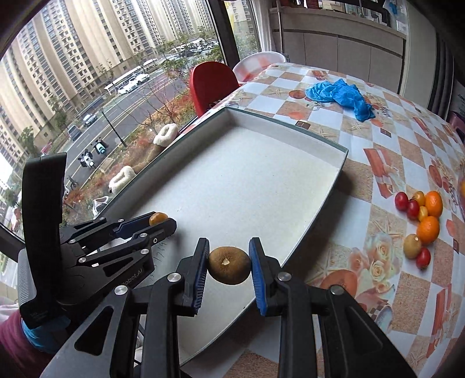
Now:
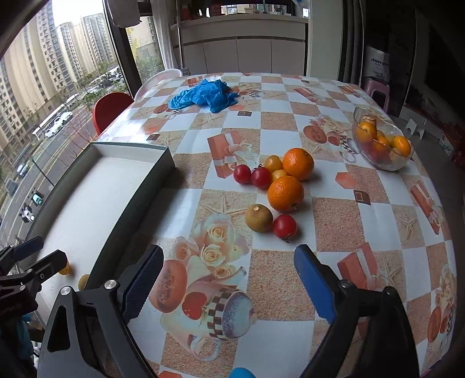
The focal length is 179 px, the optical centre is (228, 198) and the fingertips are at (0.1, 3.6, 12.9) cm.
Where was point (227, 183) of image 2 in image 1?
[388, 204]
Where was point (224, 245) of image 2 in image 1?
[386, 263]
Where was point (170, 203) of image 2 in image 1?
[343, 209]
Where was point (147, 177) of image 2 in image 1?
[337, 176]
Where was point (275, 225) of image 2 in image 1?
[420, 255]
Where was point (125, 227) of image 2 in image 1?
[313, 225]
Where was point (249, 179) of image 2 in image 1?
[406, 208]
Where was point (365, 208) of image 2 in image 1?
[456, 255]
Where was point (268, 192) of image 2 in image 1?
[421, 225]
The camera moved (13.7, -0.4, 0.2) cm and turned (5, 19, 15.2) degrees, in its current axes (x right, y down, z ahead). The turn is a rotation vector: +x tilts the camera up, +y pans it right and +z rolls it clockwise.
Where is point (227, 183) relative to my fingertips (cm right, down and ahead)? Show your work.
Same point in image 1: (388, 204)
Lens distortion: too large to triangulate
Estimated depth ≈ 21.1 cm
Right of the camera = (x - centre x) · depth / focal length = (227 - 228) · 21.1 / 179 = -0.1 cm
Down from the camera = (y - centre y) · depth / focal length = (183 - 198) · 21.1 / 179 = -1.8 cm
From the fingertips = (right, down, depth) - fingertips = (-0.1, -1.8, 21.1) - (0.1, 3.6, 12.9) = (-0.2, -5.4, 8.2) cm
Between the fingers? no
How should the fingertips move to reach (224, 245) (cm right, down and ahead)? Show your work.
Same point in image 1: (386, 263)
Lens distortion: too large to triangulate
Estimated depth ≈ 16.7 cm
Right of the camera = (x - centre x) · depth / focal length = (224 - 228) · 16.7 / 179 = -0.4 cm
Down from the camera = (y - centre y) · depth / focal length = (245 - 198) · 16.7 / 179 = 4.4 cm
From the fingertips = (right, down, depth) - fingertips = (-0.4, 4.4, 16.7) - (0.1, 3.6, 12.9) = (-0.5, 0.8, 3.8) cm
Between the fingers? no
